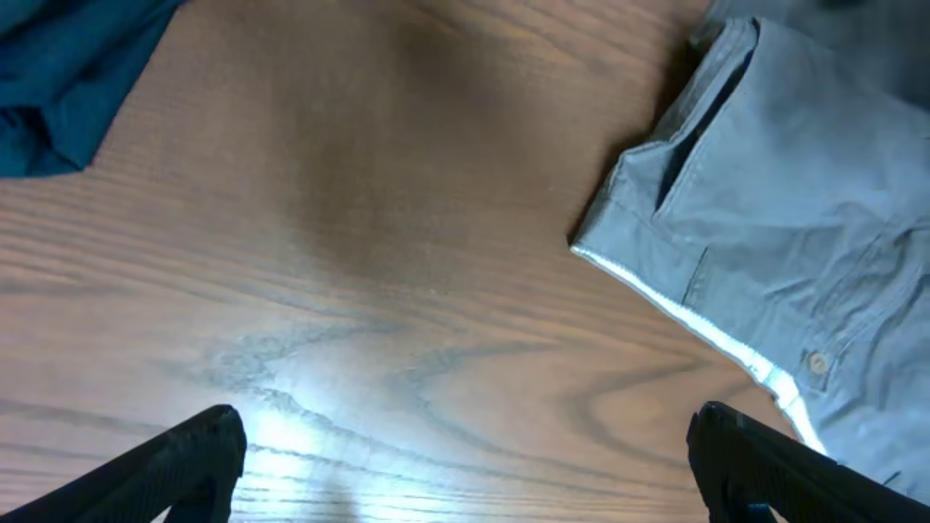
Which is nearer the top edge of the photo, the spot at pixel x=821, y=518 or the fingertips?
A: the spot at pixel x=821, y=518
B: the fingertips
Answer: B
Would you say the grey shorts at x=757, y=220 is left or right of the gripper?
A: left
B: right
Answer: B
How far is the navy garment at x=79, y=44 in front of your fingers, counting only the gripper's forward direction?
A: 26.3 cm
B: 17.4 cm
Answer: B
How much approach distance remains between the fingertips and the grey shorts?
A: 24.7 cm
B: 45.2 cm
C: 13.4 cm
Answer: A
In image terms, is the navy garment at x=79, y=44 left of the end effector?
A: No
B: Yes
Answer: B
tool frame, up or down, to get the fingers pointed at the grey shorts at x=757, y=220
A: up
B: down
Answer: B
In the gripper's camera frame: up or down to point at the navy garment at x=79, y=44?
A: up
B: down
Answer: A
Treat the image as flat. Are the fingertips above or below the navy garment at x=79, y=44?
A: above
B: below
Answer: B
